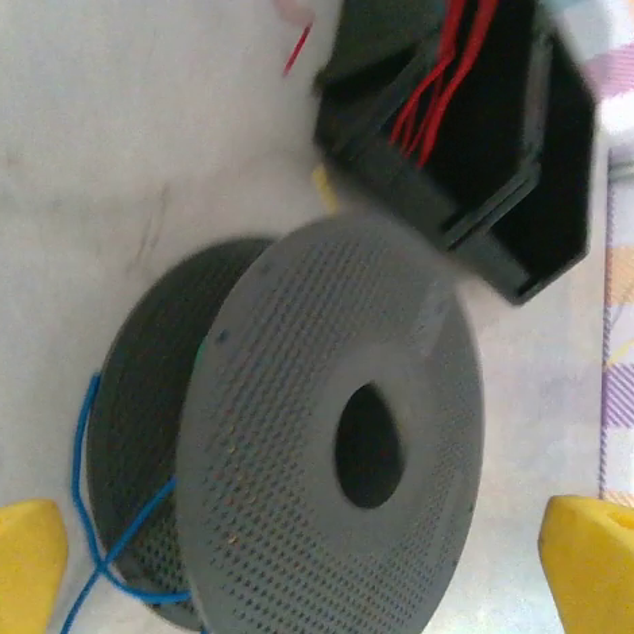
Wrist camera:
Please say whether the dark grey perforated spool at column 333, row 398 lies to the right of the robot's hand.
Yes
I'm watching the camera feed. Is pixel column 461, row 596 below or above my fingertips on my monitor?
Below
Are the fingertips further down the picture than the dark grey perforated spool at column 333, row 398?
Yes
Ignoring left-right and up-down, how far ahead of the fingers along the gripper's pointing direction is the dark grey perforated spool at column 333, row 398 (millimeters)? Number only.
107
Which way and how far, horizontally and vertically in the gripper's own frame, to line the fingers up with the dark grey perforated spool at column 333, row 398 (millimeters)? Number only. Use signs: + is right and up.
14, -45
